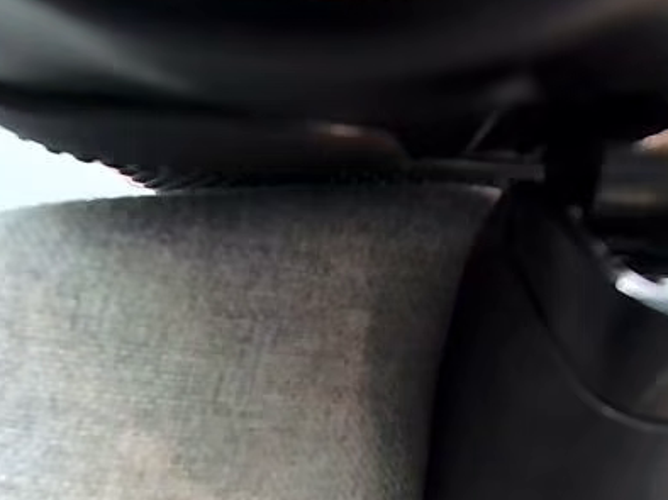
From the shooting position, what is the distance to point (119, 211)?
0.239 feet

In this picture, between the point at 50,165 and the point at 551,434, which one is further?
the point at 50,165

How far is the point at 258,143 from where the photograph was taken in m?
0.065

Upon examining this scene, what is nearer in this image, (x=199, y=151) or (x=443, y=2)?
(x=443, y=2)

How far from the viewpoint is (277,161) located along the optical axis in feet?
0.220

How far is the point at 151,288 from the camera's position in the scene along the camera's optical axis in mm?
68

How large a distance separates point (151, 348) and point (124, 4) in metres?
0.039

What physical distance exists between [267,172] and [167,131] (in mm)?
13

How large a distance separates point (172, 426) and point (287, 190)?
1.39 inches

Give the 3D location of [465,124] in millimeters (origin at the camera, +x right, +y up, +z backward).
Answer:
(15, 14, -58)

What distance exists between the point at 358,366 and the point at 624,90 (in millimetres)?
43

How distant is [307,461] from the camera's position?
65 mm

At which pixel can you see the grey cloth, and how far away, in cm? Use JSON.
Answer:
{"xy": [92, 453], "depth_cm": 6.5}

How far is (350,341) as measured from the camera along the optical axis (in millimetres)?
67

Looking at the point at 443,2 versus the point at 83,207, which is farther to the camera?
the point at 83,207

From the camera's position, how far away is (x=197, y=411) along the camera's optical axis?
0.065 metres

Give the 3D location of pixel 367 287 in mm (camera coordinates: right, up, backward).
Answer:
(4, -5, -68)

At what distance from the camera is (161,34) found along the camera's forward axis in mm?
51
